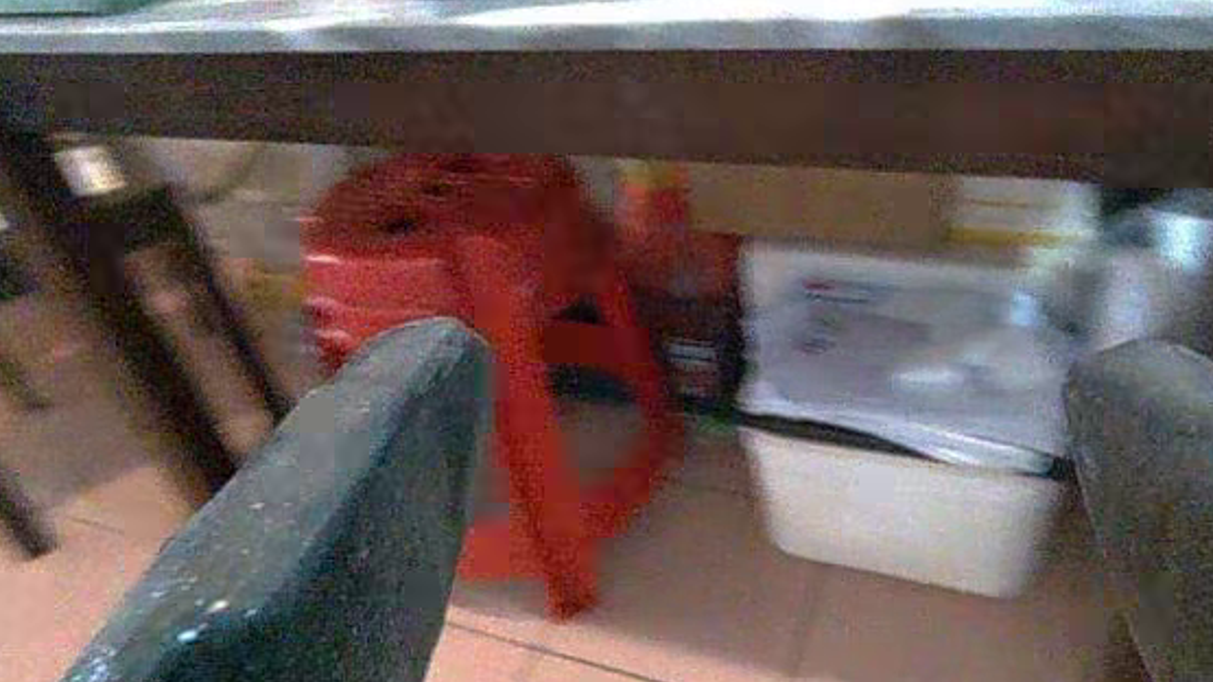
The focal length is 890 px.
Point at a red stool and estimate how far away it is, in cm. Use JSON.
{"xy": [492, 241], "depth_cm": 82.8}
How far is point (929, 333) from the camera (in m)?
0.93
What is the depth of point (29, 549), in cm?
118.1
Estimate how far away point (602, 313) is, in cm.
111.3
